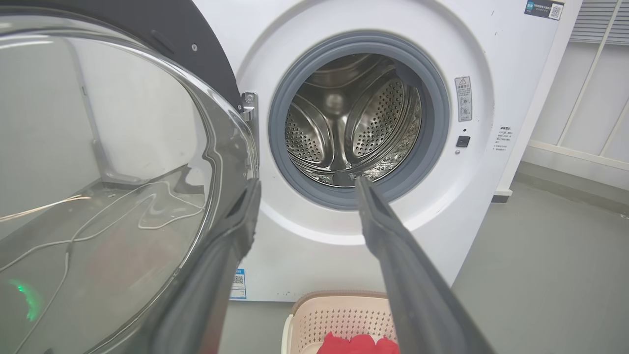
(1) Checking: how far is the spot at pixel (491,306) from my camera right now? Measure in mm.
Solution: Approximately 686 millimetres.
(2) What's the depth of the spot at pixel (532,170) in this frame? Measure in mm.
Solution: The camera is 1575 millimetres from the spot at pixel (532,170).
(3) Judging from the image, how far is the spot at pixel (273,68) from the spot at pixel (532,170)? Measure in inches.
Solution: They're about 76.8 inches apart.
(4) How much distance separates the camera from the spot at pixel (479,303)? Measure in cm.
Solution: Estimated at 69.6 centimetres.
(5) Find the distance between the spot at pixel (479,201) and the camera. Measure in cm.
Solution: 50.9 centimetres, roughly.
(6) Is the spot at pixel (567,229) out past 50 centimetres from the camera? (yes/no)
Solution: Yes
